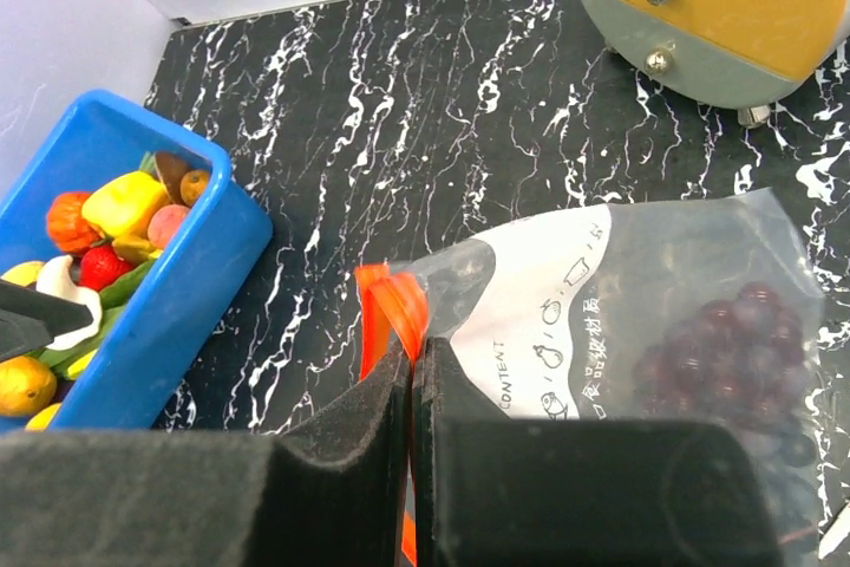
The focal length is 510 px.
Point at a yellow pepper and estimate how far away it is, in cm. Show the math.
Location: (125, 201)
Edges: (105, 234), (146, 173)
Span in the image = √((146 - 105)² + (234 - 173)²) = 73 px
Actual span ≈ 8.4 cm
Depth = focal length · actual span / span in the image = 510 · 8.4 / 73 = 58.7 cm
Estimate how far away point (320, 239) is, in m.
0.574
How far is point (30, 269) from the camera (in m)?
0.600
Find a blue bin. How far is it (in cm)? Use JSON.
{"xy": [108, 130], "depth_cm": 63.3}
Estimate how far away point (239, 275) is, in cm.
57.4
